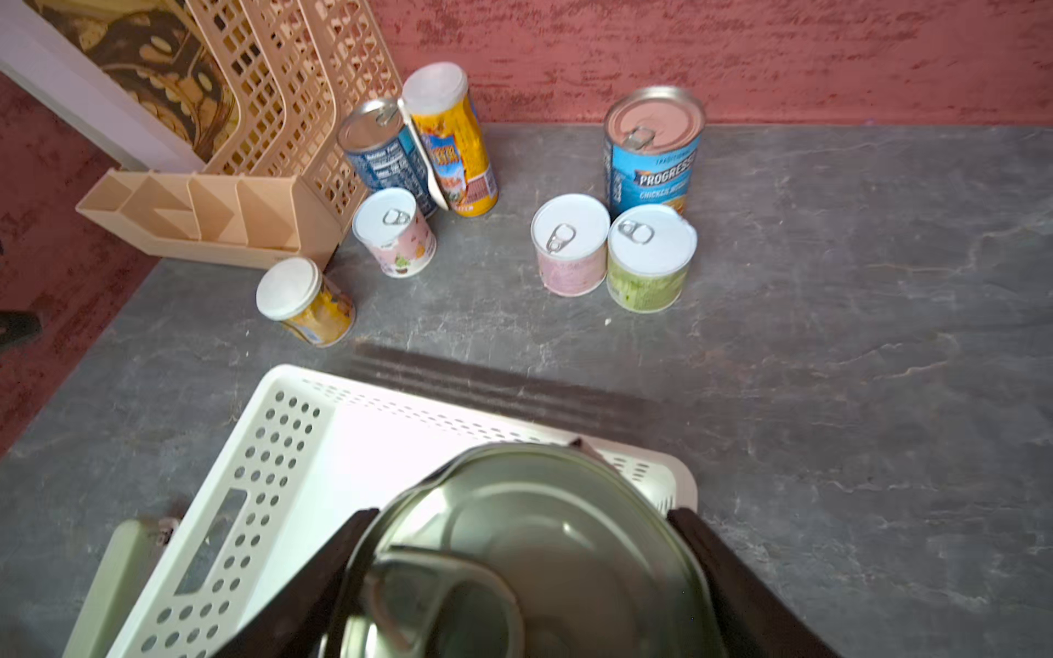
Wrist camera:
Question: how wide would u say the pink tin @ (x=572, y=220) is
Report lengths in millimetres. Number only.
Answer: 65

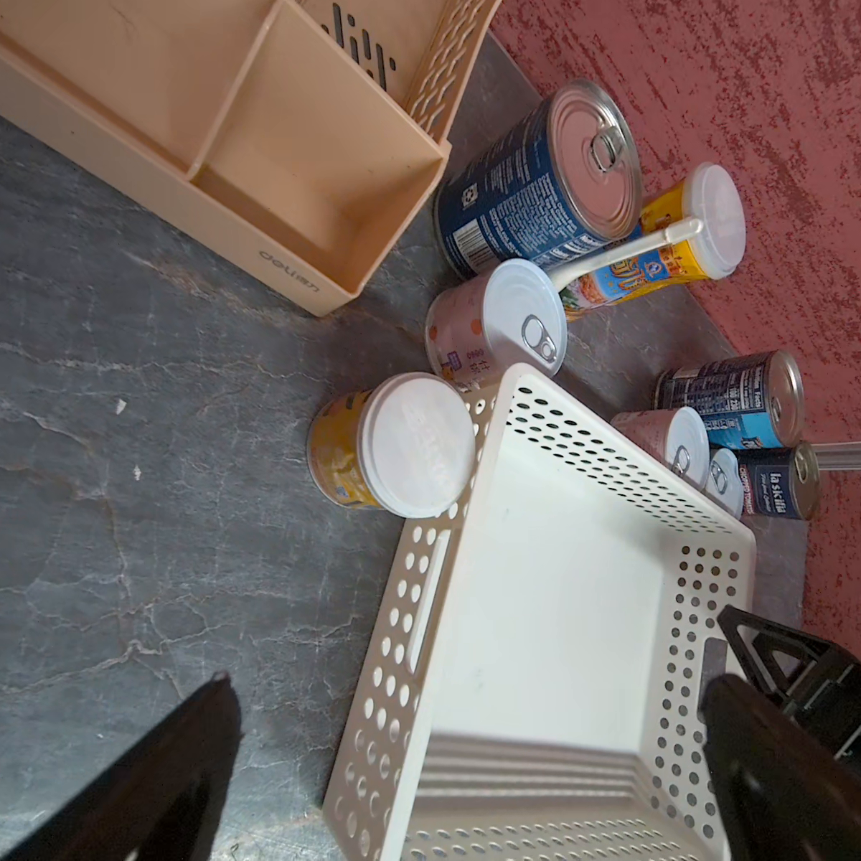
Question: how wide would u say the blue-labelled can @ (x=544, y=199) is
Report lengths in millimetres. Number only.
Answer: 83

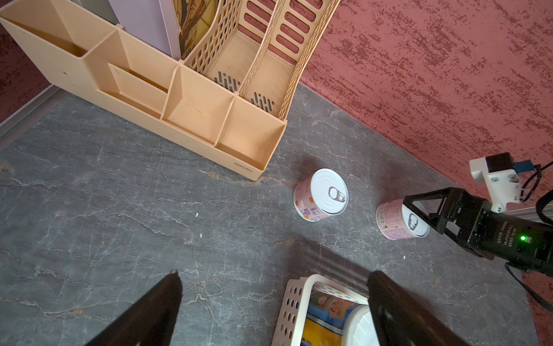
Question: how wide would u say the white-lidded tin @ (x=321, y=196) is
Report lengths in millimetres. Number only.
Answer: 94

